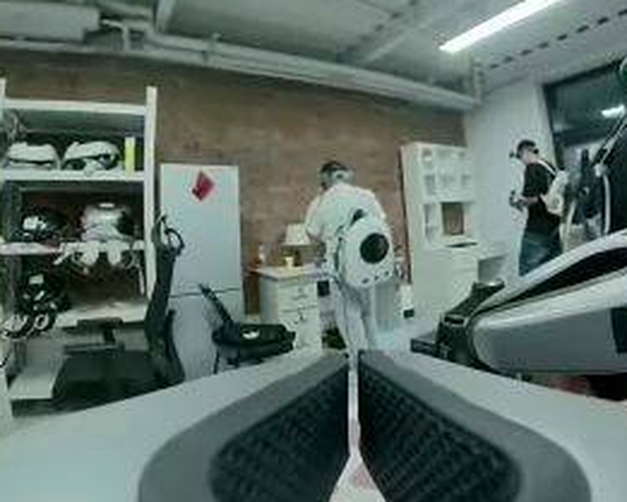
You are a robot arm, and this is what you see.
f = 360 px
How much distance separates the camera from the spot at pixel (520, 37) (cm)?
296.8
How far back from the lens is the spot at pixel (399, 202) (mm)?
3866
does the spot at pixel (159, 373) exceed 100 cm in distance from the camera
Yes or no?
yes
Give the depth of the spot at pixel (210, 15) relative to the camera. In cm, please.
258.7
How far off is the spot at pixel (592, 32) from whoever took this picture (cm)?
269.5
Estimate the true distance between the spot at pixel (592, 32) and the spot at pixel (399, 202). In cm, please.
284.4
